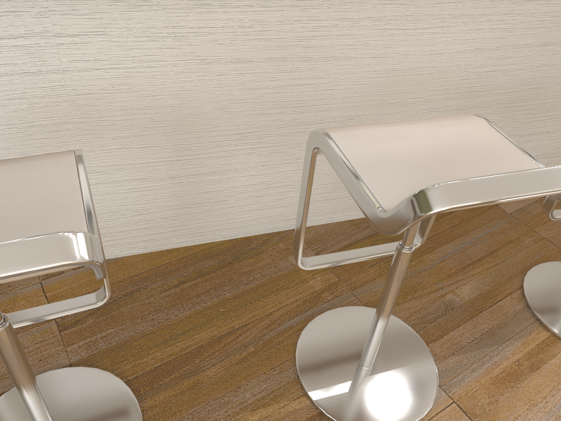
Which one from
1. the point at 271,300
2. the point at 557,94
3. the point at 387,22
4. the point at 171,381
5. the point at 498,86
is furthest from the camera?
the point at 557,94

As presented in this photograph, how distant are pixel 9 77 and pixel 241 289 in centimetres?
90

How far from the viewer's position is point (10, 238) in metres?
0.70

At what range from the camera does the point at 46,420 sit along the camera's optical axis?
3.57ft

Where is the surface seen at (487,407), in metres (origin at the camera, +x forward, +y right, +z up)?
(1.36, 0.58, -0.55)

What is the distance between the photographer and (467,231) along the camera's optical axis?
194 cm

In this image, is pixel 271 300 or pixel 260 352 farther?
pixel 271 300

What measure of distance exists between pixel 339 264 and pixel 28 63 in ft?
3.11

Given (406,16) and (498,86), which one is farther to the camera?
(498,86)

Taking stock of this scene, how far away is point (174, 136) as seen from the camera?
57.2 inches

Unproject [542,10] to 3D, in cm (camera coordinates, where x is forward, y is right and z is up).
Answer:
(158, 85, 65)

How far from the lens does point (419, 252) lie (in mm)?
1826

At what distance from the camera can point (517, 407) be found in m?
1.37

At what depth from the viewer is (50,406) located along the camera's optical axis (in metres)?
1.25

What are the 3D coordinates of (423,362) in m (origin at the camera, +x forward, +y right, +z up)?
(1.44, 0.42, -0.45)

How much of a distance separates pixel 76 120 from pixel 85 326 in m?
0.61

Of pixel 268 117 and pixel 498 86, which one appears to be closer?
pixel 268 117

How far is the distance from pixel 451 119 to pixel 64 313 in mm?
996

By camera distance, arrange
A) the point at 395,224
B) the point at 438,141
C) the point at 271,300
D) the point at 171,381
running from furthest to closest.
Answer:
1. the point at 271,300
2. the point at 171,381
3. the point at 438,141
4. the point at 395,224

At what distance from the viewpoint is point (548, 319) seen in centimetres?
161

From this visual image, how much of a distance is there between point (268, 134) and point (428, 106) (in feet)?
1.91

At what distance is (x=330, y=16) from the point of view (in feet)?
4.49

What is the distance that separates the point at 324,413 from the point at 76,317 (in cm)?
79
